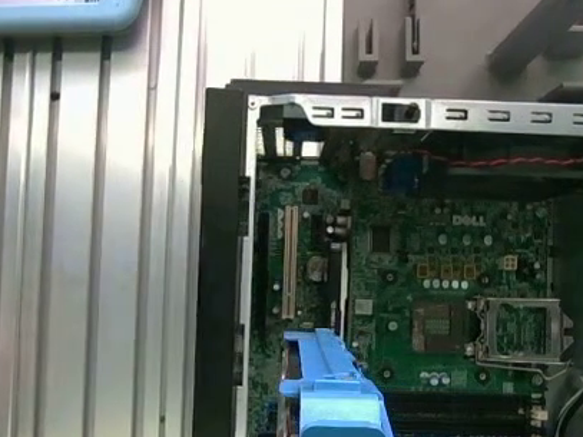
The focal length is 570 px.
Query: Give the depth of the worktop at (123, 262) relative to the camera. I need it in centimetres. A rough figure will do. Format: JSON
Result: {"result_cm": 46}
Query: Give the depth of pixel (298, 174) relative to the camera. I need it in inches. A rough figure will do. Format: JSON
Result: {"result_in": 18}
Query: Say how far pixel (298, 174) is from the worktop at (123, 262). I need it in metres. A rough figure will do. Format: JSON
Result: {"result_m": 0.16}
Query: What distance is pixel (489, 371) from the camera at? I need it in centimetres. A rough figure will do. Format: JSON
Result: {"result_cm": 43}
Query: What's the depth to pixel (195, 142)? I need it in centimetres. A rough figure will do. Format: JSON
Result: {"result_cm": 47}
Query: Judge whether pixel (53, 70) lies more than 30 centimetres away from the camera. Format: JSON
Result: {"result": true}
